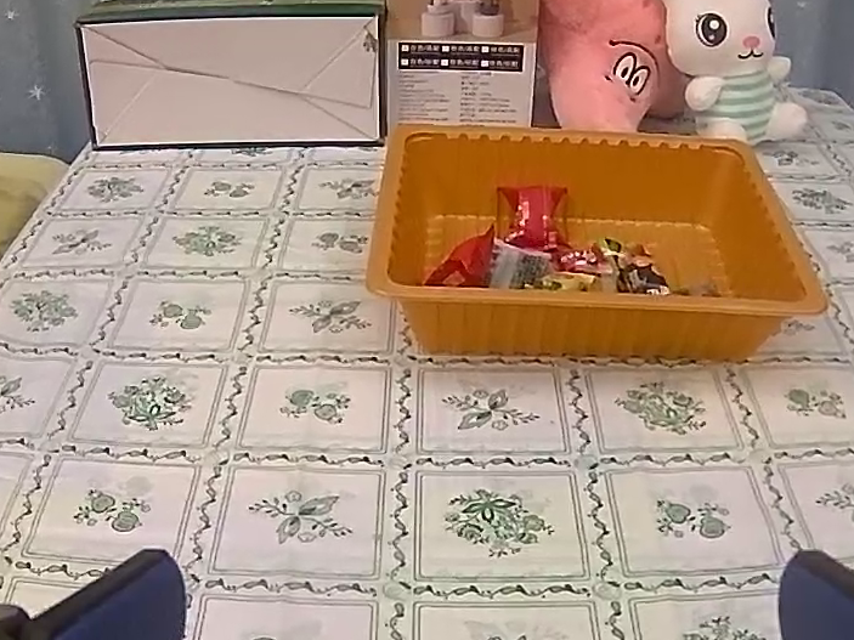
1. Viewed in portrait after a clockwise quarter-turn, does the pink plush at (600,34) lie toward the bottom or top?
Bottom
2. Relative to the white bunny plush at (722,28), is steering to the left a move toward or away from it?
Away from
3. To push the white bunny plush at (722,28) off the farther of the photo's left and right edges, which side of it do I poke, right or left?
Right
